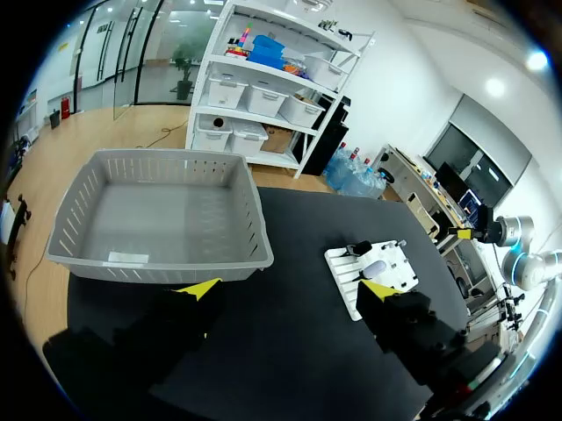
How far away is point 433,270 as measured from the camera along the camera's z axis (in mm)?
515

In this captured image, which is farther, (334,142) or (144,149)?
(334,142)

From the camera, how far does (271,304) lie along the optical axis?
10.13 inches

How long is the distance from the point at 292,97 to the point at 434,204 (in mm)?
2566

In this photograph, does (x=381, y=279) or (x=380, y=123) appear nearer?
(x=381, y=279)

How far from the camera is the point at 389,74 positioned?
5.039ft

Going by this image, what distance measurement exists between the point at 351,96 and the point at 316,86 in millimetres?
796

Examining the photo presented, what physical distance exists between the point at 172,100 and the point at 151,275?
3.175 m

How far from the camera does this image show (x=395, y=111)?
200.6 centimetres

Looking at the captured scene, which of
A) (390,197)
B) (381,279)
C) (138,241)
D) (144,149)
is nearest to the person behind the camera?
(138,241)

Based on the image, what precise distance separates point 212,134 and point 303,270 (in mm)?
1402

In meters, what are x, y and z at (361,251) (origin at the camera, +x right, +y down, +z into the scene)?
(0.156, 0.080, 0.375)

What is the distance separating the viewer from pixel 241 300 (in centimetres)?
24.3

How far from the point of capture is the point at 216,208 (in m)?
0.343

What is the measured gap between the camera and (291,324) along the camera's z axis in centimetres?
24.4

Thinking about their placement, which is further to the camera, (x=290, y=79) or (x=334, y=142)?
(x=334, y=142)

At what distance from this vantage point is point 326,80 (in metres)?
1.201

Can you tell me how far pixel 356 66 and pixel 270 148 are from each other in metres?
1.175

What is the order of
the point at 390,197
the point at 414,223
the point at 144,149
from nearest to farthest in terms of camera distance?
the point at 144,149
the point at 414,223
the point at 390,197

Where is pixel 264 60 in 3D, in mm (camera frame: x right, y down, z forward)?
(-180, -1122, 988)

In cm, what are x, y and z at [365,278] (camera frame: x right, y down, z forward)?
(15.2, 12.8, 33.2)

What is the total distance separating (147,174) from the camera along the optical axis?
29.0 cm

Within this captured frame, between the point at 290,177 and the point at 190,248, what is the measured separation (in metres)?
1.764
